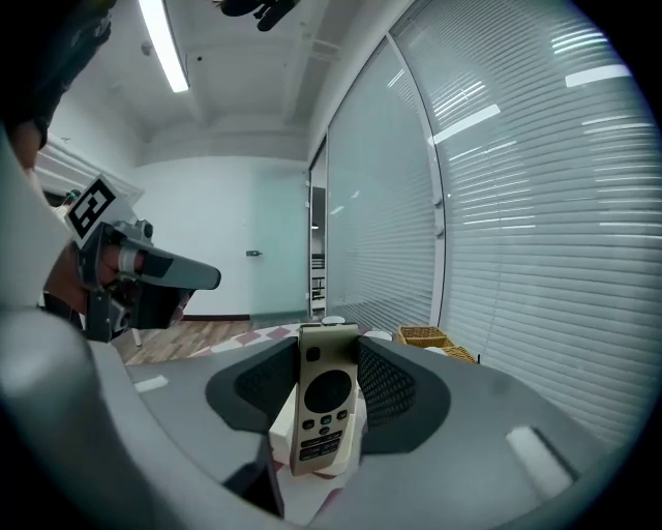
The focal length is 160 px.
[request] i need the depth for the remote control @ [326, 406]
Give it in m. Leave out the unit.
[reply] 0.09
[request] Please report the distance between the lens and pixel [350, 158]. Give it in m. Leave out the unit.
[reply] 0.99
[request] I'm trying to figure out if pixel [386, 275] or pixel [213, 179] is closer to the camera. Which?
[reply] pixel [386, 275]
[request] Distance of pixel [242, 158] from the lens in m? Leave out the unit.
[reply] 2.00
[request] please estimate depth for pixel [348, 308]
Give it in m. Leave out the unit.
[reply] 1.07
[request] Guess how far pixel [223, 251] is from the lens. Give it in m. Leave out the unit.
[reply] 2.02
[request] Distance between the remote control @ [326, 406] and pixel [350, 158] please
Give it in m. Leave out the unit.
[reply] 1.24
